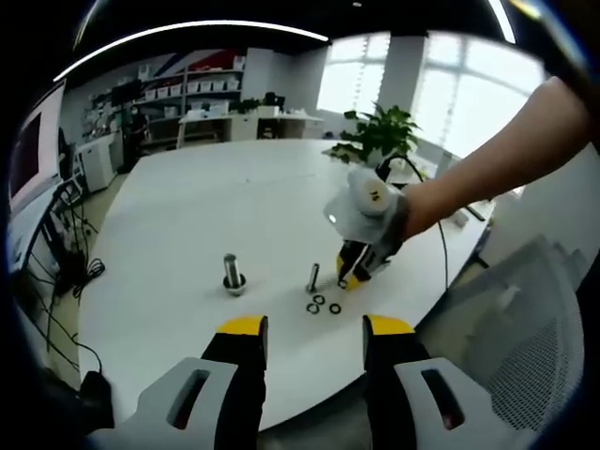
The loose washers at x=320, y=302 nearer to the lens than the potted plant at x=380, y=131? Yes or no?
Yes.
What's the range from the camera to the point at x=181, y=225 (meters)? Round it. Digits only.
0.38
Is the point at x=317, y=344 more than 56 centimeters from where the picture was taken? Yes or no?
No.
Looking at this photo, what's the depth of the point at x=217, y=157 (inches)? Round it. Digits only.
31
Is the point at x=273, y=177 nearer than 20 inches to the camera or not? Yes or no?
No.
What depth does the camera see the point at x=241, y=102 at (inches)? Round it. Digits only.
105
